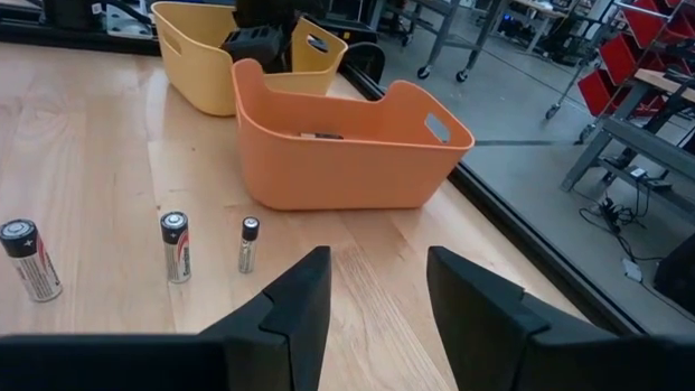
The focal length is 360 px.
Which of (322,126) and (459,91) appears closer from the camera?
(322,126)

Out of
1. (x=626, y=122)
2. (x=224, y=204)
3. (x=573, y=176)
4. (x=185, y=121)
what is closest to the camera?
(x=224, y=204)

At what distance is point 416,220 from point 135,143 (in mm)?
264

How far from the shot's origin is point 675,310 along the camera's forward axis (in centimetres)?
176.0

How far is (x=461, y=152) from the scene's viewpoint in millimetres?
304

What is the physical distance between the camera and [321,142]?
25.3 centimetres

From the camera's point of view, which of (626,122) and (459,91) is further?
(459,91)

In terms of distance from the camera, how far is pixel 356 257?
28.5cm

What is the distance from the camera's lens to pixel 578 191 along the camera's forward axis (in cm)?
255.2

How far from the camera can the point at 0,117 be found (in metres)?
0.30

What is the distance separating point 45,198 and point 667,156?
2.81m

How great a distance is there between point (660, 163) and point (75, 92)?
2802 millimetres

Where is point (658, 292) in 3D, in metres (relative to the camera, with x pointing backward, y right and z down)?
(-1.848, 1.589, 0.498)

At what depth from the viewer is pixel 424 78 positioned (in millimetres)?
3619

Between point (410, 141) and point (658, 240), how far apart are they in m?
2.69

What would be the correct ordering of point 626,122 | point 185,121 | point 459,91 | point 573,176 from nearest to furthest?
point 185,121 → point 626,122 → point 573,176 → point 459,91

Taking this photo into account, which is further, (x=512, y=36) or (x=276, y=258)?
(x=512, y=36)

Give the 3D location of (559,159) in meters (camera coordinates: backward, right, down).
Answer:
(-2.937, 1.710, -0.289)

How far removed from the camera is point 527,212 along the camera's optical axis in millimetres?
2147

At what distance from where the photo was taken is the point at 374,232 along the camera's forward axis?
31.3 cm

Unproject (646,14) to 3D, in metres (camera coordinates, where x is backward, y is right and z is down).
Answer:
(-2.934, 2.410, -1.463)

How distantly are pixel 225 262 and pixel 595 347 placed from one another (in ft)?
0.77

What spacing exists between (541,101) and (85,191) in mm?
4649
